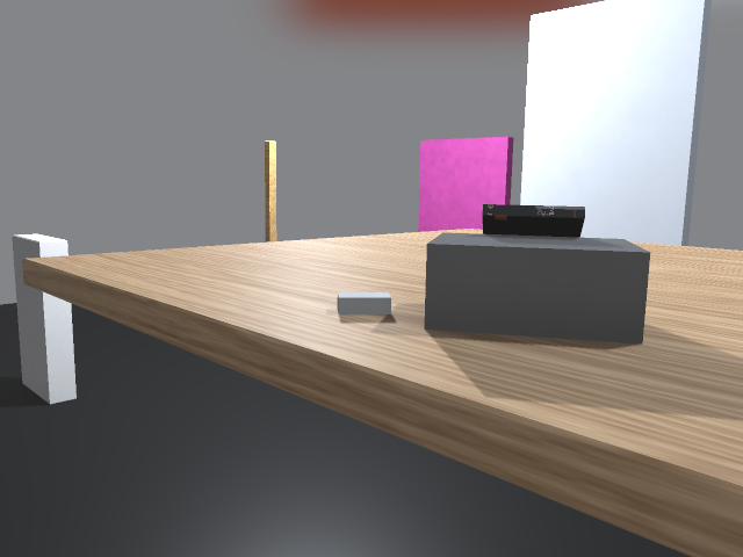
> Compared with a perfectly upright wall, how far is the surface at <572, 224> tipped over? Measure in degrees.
56 degrees
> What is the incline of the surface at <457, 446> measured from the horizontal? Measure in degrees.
90 degrees
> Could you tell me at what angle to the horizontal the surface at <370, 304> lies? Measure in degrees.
90 degrees
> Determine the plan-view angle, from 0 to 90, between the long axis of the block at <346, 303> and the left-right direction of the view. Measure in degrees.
5 degrees
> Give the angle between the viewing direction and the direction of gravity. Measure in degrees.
81 degrees
